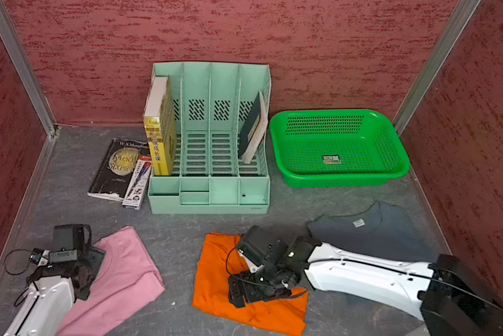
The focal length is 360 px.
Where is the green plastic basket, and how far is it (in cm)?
(312, 149), 117.1 cm
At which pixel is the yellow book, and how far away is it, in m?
(161, 128), 0.897 m
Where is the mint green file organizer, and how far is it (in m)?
(222, 128), 1.172 m
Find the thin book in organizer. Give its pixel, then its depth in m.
(254, 131), 1.032 m
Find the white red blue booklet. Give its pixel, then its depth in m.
(138, 180), 1.047 m
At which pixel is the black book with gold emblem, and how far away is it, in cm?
(111, 179), 106.8 cm
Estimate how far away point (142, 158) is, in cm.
109.7
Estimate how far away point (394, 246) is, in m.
0.967
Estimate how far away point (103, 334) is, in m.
0.812
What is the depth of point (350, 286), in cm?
54.4
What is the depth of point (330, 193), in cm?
106.7
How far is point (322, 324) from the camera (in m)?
0.837
